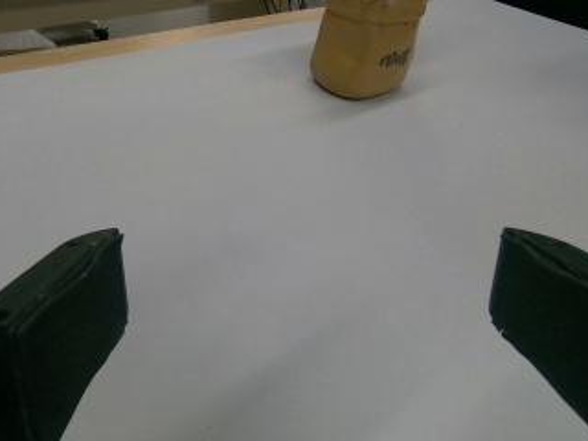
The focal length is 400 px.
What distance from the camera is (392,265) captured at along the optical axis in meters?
0.205

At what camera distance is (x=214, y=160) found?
253 mm

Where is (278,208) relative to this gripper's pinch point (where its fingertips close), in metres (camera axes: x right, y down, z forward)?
(-0.010, -0.014, 0.113)

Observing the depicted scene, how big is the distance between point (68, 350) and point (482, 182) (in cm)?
26.0

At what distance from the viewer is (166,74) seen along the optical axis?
33.7cm

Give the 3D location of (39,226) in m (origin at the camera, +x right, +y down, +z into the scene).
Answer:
(-0.132, 0.003, 0.197)

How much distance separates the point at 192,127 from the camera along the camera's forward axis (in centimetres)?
28.0

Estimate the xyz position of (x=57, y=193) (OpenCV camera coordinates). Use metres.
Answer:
(-0.134, -0.015, 0.216)

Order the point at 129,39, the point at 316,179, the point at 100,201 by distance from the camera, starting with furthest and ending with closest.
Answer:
the point at 129,39
the point at 316,179
the point at 100,201

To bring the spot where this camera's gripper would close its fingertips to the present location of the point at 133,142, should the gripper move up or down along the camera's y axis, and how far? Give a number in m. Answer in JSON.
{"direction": "up", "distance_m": 0.060}

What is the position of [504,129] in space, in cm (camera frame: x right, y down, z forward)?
(16.2, -7.1, 32.0)

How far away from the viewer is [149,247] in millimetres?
196

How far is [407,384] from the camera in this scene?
6.27 inches

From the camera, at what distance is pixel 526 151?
29.9cm

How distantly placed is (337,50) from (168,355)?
0.258 meters

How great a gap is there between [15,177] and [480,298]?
26.1cm

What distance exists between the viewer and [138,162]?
244mm

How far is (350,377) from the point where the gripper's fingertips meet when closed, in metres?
0.074

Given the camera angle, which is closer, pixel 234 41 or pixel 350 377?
pixel 350 377

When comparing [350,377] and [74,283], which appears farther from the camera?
[350,377]

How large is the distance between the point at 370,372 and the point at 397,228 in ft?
0.292

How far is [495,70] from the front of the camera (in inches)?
16.06

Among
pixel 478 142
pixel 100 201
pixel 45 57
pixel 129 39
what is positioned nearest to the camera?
pixel 100 201

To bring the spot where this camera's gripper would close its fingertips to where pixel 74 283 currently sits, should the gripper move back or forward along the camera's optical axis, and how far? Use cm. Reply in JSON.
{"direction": "back", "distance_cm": 4.8}

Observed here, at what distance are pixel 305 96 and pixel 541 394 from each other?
254 mm

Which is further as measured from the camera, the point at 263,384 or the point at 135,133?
the point at 135,133

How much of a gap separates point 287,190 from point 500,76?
11.23 inches
